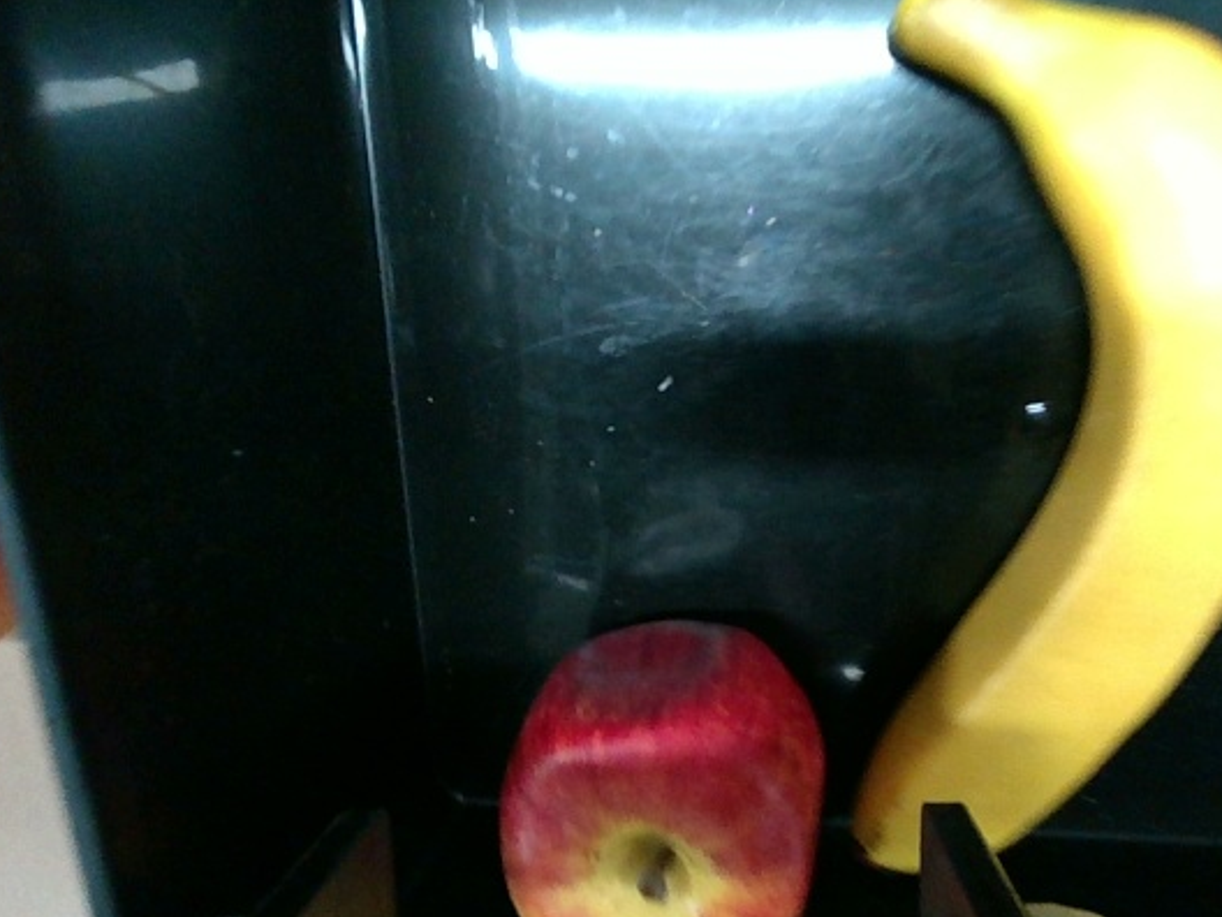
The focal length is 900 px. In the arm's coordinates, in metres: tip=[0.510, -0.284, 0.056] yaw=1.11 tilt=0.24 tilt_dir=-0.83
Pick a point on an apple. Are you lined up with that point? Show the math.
Apple: pixel (660, 802)
Spot straight below the gripper: (663, 817)
Offset right in the image: about 0.000 m
Offset up in the image: about 0.003 m
Image right, in the arm's axes = (cos(yaw), sin(yaw)) = (cos(1.11), sin(1.11)) = (0.445, 0.896)
Image up, in the arm's axes = (-sin(yaw), cos(yaw)) = (-0.896, 0.445)
Move = offset right * image right + offset up * image up = 0.000 * (0.445, 0.896) + 0.003 * (-0.896, 0.445) = (-0.003, 0.001) m
Target = tip + move = (0.510, -0.284) + (-0.003, 0.001) = (0.507, -0.283) m
Distance to move = sqrt((-0.003)^2 + 0.001^2) = 0.003 m
Lined up (within 0.02 m)? 0.003 < 0.02, so yes
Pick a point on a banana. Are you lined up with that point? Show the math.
Banana: pixel (1151, 455)
Spot straight below the gripper: (663, 817)
Offset right in the image: about 0.090 m
Offset up in the image: about 0.062 m
Image right, in the arm's axes = (cos(yaw), sin(yaw)) = (cos(1.11), sin(1.11)) = (0.445, 0.896)
Image up, in the arm's axes = (-sin(yaw), cos(yaw)) = (-0.896, 0.445)
Move = offset right * image right + offset up * image up = 0.090 * (0.445, 0.896) + 0.062 * (-0.896, 0.445) = (-0.016, 0.108) m
Target = tip + move = (0.510, -0.284) + (-0.016, 0.108) = (0.494, -0.176) m
Distance to move = sqrt((-0.016)^2 + 0.108^2) = 0.109 m
Lined up (within 0.02 m)? 0.109 >= 0.02, so no
